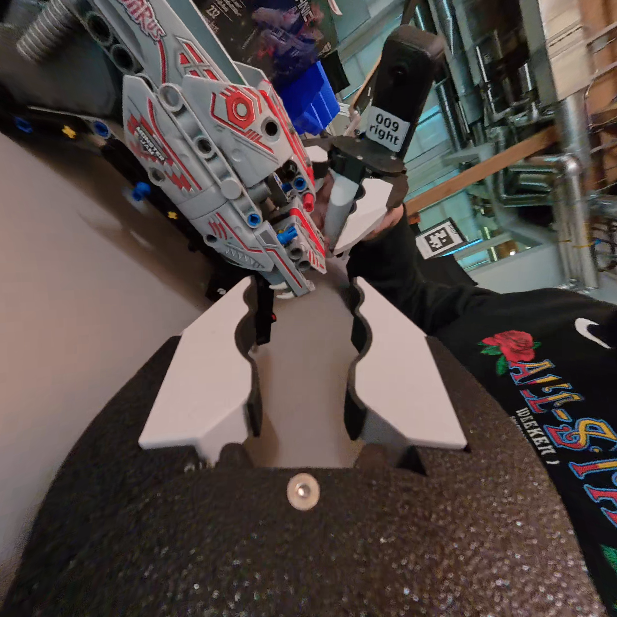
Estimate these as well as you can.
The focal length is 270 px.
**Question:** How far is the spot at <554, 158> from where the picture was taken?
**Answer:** 287.7 cm

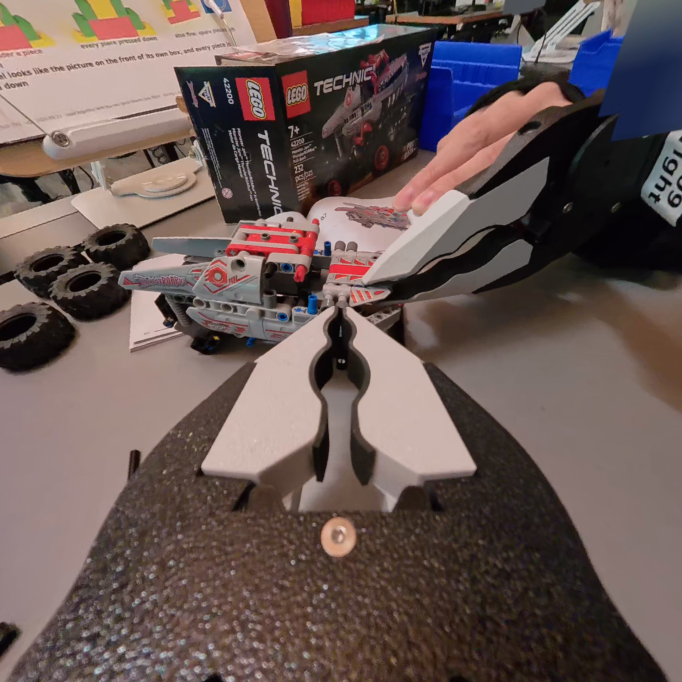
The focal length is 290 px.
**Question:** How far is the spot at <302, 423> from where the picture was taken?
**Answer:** 7.6 cm

